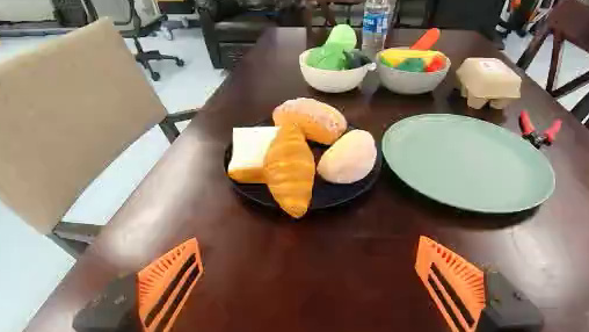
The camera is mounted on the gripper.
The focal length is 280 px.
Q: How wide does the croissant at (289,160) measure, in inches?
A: 2.5 in
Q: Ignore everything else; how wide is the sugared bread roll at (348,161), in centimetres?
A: 6.6 cm
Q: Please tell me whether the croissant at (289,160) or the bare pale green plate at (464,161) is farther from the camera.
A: The bare pale green plate
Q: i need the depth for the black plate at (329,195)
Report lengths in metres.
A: 0.392 m
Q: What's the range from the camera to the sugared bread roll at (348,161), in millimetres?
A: 395 mm
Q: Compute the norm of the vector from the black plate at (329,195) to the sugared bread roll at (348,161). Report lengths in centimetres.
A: 5.5 cm
